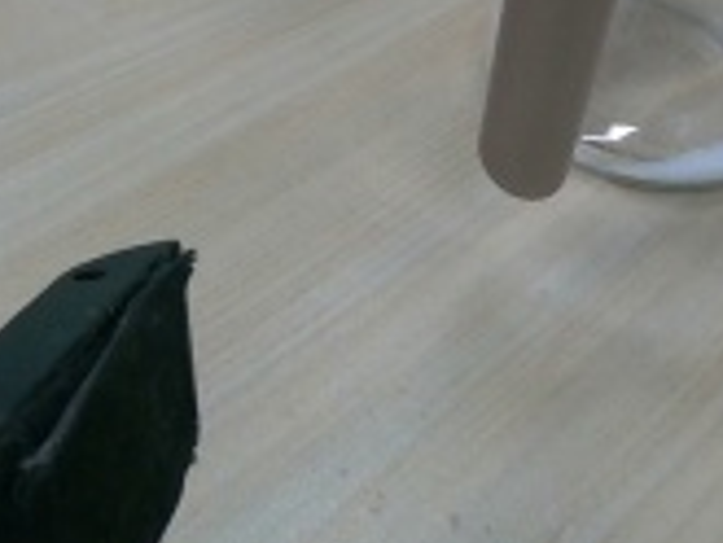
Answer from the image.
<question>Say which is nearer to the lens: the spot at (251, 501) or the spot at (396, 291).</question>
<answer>The nearer one is the spot at (251, 501).</answer>
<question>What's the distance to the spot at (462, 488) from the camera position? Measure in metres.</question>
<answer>Roughly 0.159m from the viewpoint.</answer>
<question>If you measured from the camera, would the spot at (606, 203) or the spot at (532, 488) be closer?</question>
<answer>The spot at (532, 488) is in front.</answer>
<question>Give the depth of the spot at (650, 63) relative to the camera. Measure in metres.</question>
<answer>The camera is 0.179m from the spot at (650, 63).</answer>
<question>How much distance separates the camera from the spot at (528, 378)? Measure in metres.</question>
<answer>It's roughly 0.173m from the lens.</answer>
